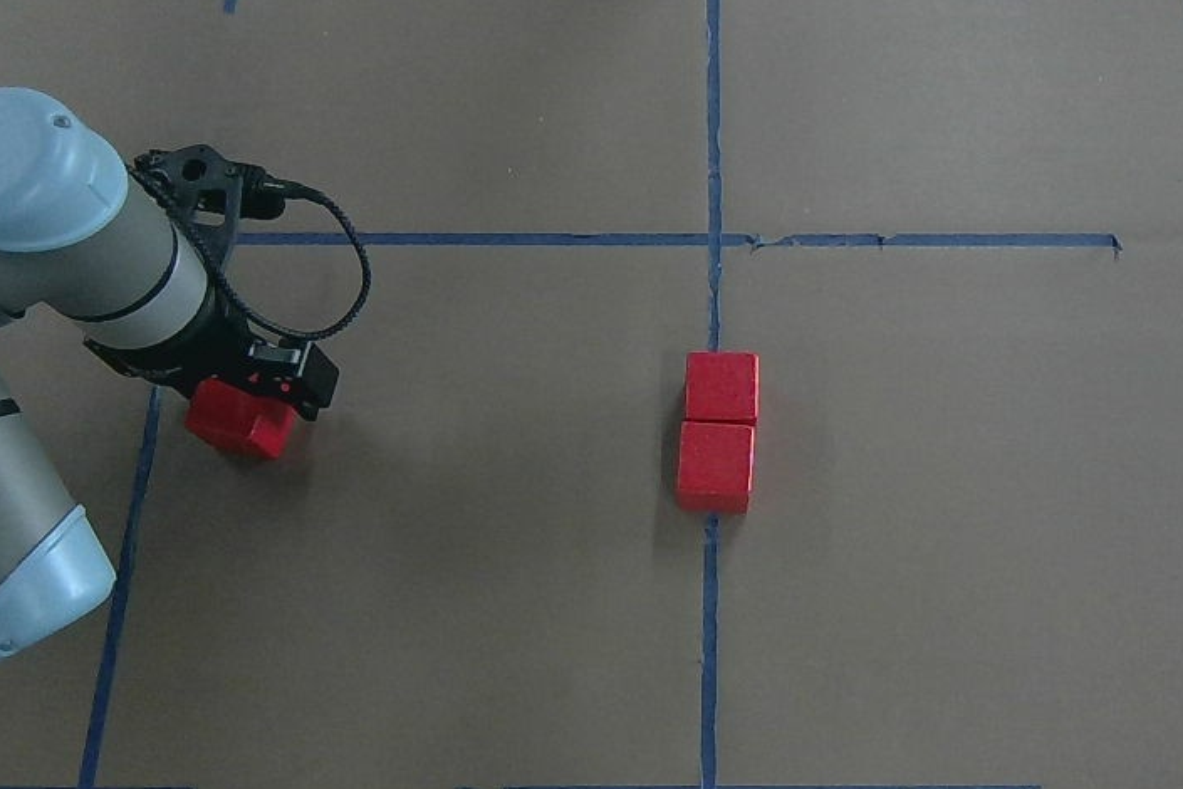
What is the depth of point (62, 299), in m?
0.587
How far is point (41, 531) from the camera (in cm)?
55.9
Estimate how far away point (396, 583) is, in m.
0.802
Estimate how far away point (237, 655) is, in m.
0.787
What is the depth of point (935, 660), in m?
0.787
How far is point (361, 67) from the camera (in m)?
0.948
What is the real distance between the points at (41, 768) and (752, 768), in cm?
45.9
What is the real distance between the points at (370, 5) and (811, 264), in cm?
43.0
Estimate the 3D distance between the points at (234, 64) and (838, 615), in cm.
64.6
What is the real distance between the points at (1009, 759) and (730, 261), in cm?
40.5
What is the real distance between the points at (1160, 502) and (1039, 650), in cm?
13.9
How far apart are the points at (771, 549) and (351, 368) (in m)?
0.333
